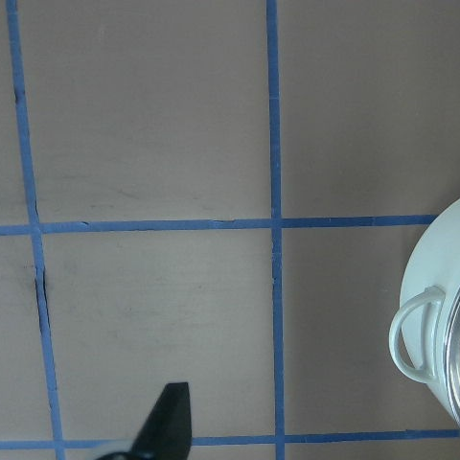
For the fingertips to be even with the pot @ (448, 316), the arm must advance 0.159m.
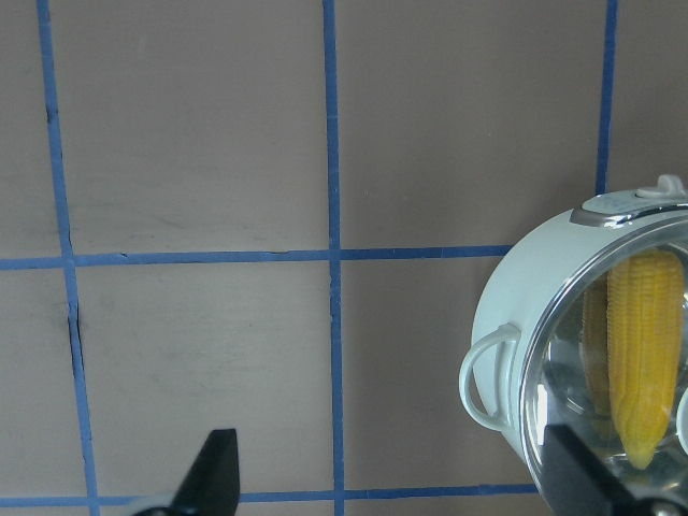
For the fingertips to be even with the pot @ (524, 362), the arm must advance 0.164m.
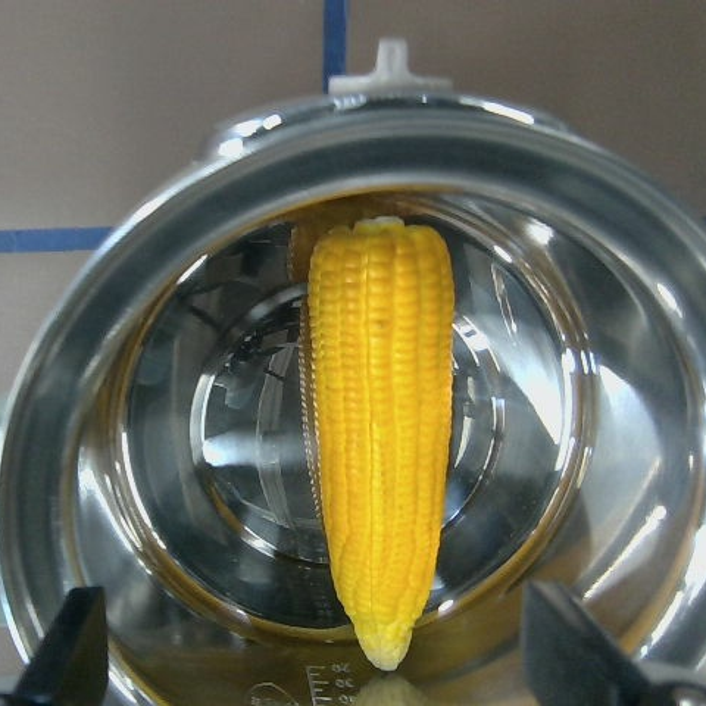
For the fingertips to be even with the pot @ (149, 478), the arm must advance 0.106m.
